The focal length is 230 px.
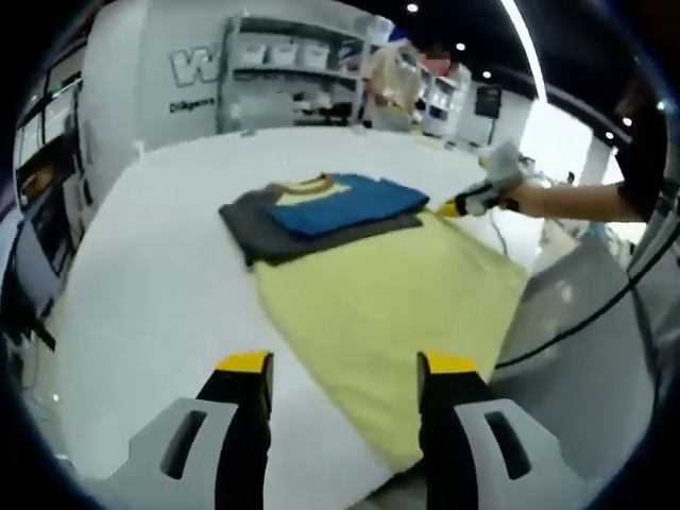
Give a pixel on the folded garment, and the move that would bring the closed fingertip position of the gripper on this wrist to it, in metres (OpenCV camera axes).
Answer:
[324,207], offset (-0.030, -0.126, 0.231)

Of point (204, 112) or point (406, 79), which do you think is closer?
point (406, 79)

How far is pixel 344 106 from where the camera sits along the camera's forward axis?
2488 mm

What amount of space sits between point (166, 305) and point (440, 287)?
1.032ft

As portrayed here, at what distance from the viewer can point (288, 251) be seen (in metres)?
0.258

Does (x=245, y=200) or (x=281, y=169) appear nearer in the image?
(x=245, y=200)

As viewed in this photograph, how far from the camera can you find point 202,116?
181.1 centimetres

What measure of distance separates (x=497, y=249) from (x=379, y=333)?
327mm

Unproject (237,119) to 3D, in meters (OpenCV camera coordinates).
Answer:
(-0.904, -1.145, 1.501)

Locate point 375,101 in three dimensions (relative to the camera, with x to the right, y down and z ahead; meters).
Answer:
(0.237, -1.182, 1.438)

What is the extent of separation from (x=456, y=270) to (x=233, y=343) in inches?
11.29

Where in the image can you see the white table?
(149,287)

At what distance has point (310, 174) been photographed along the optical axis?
492mm

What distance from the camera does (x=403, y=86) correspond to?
138.0cm

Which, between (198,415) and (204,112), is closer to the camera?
(198,415)

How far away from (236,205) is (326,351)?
10.54 inches

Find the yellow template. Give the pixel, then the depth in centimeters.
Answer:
[393,309], 22.3 centimeters

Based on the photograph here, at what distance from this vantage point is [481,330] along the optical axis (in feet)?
0.699

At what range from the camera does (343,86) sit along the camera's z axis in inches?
104.22

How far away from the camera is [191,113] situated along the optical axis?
169.6 centimetres
